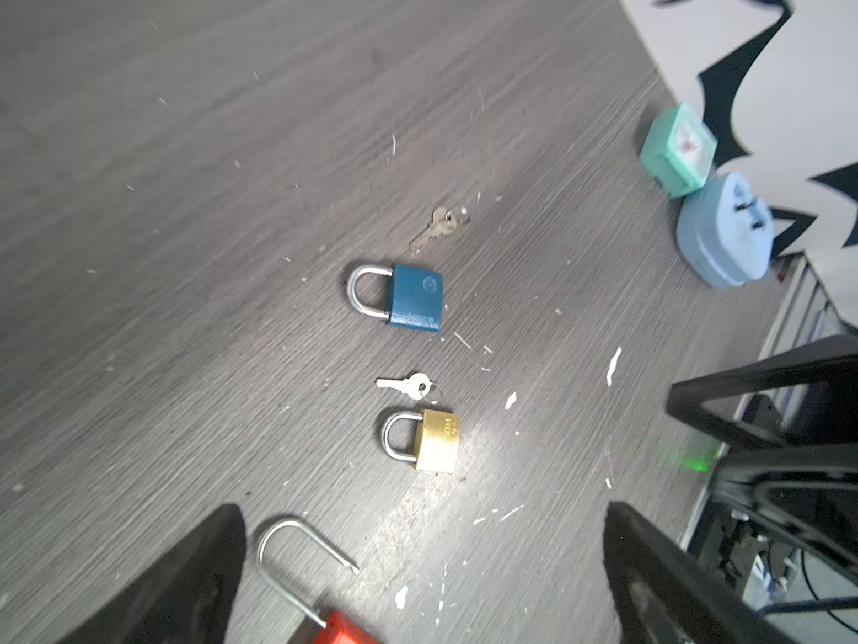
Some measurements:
Which way must you shift to be aligned with the small brass padlock located at x=434, y=456: left or right? Tell me briefly.
Answer:
My answer: right.
does the silver key located at x=416, y=384 fall within 9 inches of gripper tips
True or false?
Answer:
true
How far must you still advance to be level with the small blue padlock located at x=416, y=288? Tell me briefly.
Answer:
Something like 6.2 inches.
Along the gripper's forward direction, how far do the fingertips have left to the small brass padlock located at x=434, y=456? Tell me briefly.
Answer:
Around 4.3 inches forward.
